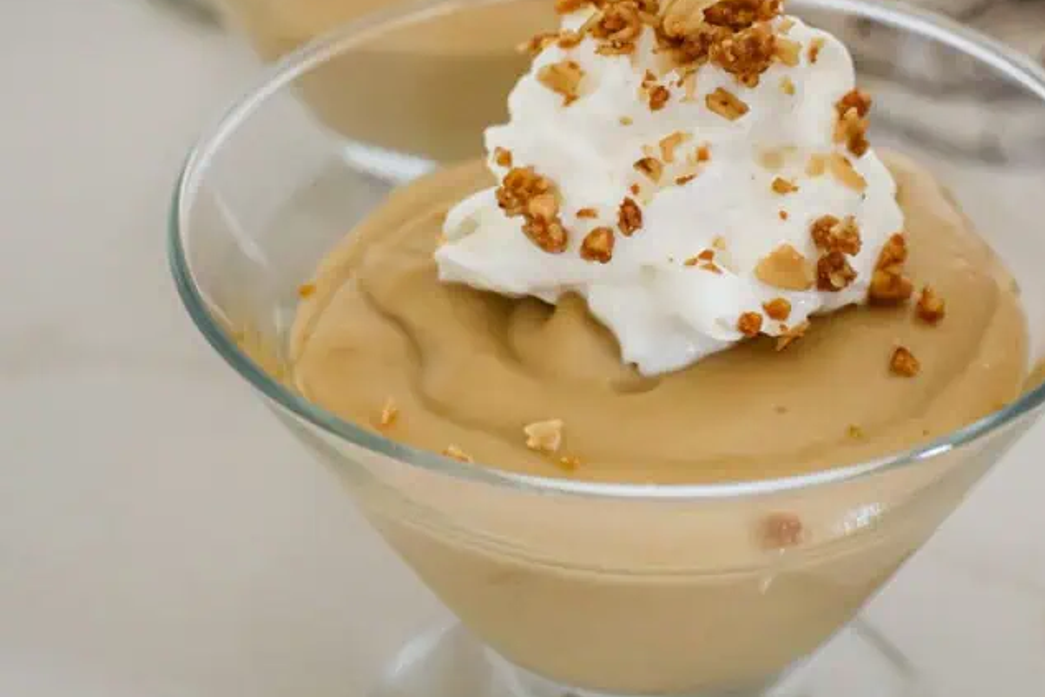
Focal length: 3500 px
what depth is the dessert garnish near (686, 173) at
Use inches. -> 14.9 in.
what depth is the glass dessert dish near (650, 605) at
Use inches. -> 14.4 in.
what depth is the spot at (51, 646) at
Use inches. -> 16.3 in.
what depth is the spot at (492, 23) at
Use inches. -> 16.9 in.
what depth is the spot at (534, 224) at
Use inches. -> 14.8 in.
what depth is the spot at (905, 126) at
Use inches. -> 16.9 in.
